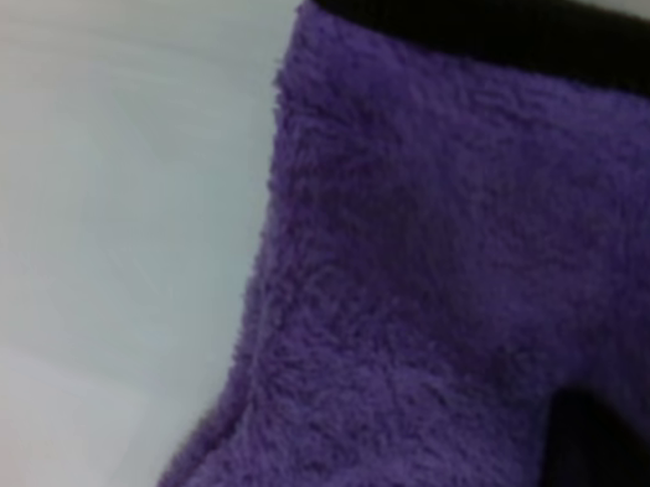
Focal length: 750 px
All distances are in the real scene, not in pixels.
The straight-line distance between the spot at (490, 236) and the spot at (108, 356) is 6.8cm.
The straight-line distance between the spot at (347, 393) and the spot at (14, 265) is 6.0cm.
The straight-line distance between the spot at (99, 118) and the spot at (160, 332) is 3.7cm.
